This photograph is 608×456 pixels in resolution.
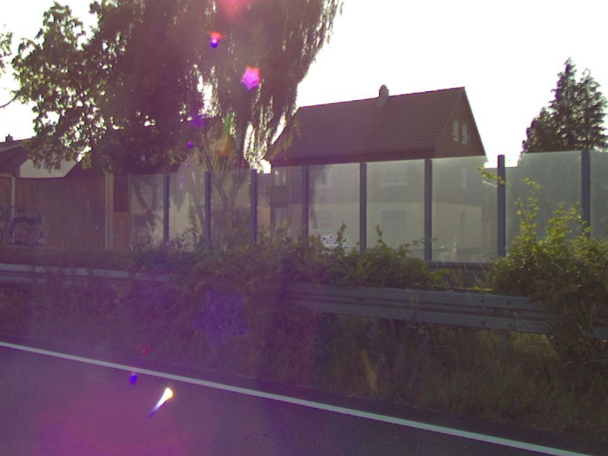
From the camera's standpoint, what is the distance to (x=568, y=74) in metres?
38.1

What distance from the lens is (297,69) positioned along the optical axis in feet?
93.2

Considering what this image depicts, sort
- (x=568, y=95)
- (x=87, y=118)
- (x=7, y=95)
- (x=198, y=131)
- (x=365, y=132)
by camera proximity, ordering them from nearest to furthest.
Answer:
(x=198, y=131) < (x=87, y=118) < (x=568, y=95) < (x=7, y=95) < (x=365, y=132)

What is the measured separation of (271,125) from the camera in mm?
28703

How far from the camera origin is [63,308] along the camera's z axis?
30.1 feet

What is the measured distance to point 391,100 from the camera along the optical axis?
47.9m

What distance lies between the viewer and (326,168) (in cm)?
4589

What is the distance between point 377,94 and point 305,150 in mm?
6202

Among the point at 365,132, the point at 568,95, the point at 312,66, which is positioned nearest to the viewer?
the point at 312,66

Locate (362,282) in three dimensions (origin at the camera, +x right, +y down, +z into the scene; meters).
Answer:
(0.56, 0.53, 7.28)

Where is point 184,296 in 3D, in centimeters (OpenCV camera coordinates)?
(-137, 77, 790)

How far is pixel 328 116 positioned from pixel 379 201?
27.6ft

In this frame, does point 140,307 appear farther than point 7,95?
No

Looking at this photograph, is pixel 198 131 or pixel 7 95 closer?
pixel 198 131

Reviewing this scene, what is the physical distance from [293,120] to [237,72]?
410cm

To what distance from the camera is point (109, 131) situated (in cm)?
3013

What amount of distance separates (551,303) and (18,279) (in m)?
7.23

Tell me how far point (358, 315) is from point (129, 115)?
27.4 meters

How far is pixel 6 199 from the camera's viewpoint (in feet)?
95.8

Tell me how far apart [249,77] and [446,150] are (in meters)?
20.7

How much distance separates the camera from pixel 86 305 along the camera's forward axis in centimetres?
903

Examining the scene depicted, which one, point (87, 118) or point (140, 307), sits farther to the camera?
point (87, 118)

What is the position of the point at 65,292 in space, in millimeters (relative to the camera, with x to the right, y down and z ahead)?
(-3387, 910, 9507)
